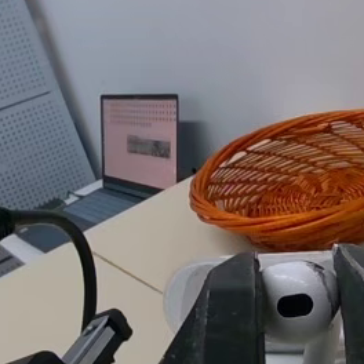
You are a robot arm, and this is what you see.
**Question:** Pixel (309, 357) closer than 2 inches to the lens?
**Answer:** nope

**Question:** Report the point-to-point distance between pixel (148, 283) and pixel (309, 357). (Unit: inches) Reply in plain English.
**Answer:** Approximately 18.8 inches.

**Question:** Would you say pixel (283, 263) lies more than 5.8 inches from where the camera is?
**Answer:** nope

